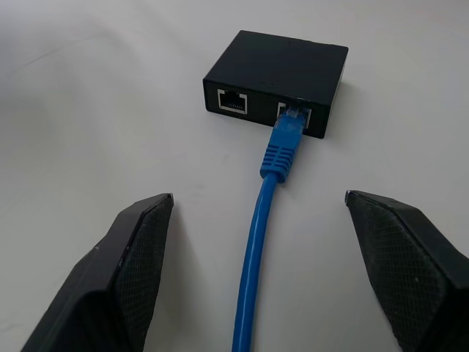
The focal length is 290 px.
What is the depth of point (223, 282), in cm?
9.3
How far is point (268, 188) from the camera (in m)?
0.107
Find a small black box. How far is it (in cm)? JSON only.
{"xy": [245, 87], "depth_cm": 12.8}
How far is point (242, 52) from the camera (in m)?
0.147
